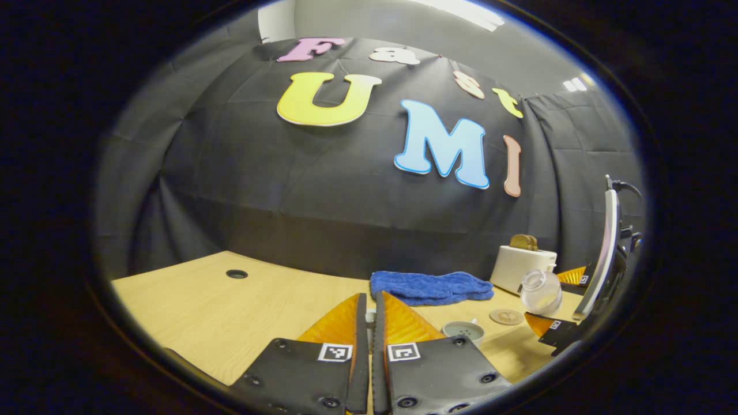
<question>Report the depth value at the spot at pixel (398, 104).
A: 0.12 m B: 0.26 m C: 0.56 m D: 1.20 m</question>
<answer>C</answer>
<question>How far does the camera sit from the spot at pixel (381, 146)?
A: 0.26 m B: 0.54 m</question>
<answer>B</answer>
<question>the spot at pixel (297, 132) vs the round coaster at (506, 316), which is further away
A: the spot at pixel (297, 132) B: the round coaster at (506, 316)</question>
<answer>A</answer>
